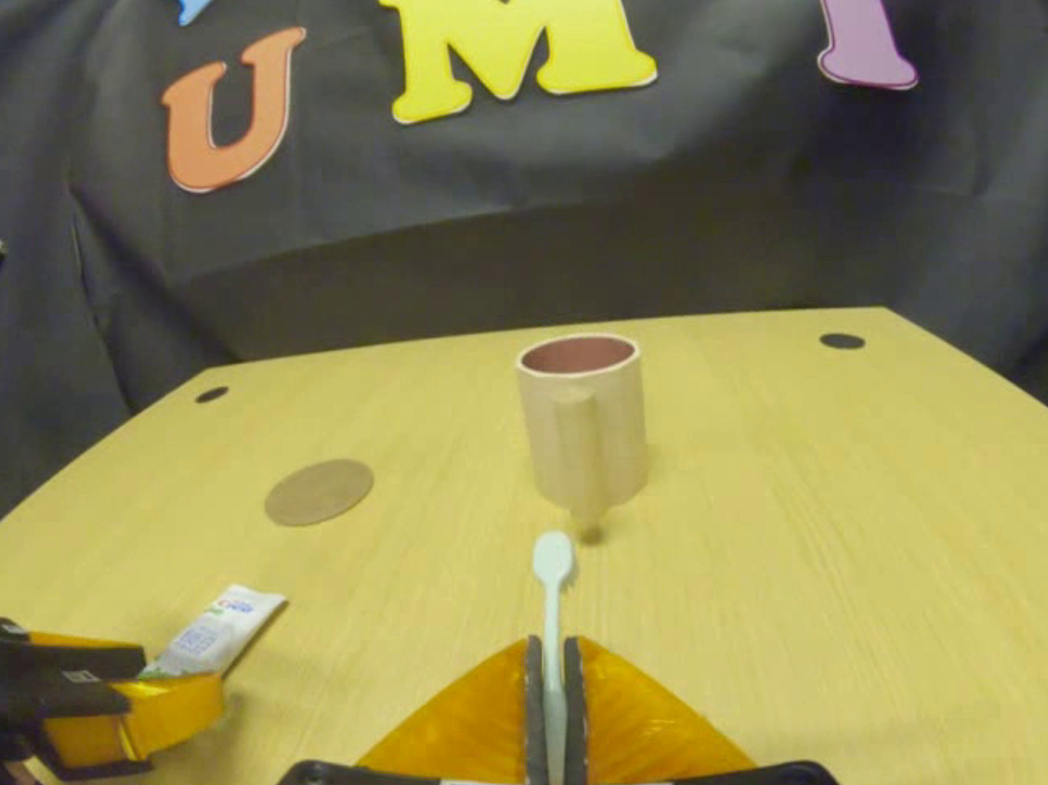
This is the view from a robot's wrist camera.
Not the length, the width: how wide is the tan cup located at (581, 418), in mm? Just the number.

72

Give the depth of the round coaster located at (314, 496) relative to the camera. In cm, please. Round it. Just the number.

37

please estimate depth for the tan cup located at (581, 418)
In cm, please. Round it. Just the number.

28

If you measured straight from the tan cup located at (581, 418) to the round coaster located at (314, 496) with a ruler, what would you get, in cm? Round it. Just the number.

24

